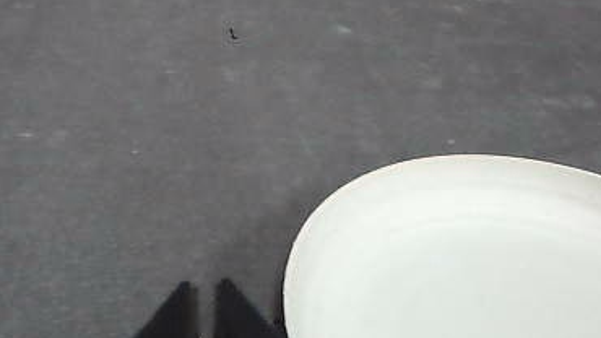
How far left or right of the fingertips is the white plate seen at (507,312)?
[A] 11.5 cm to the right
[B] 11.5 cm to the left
[A] 11.5 cm to the right
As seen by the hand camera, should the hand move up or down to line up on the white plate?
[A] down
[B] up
[A] down
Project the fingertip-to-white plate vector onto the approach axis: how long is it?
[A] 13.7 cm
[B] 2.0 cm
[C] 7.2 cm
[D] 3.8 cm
[A] 13.7 cm
